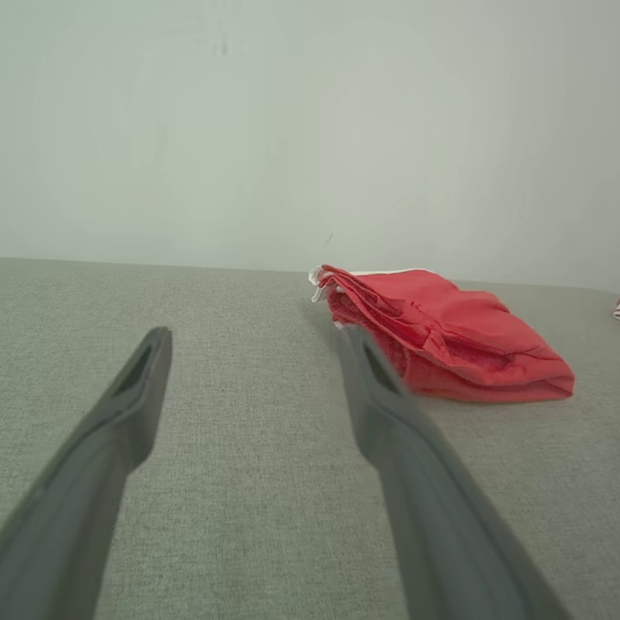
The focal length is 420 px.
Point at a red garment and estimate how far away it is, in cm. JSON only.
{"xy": [466, 351], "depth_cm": 29.4}
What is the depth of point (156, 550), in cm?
20.3
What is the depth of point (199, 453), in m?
0.25
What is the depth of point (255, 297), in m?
0.43
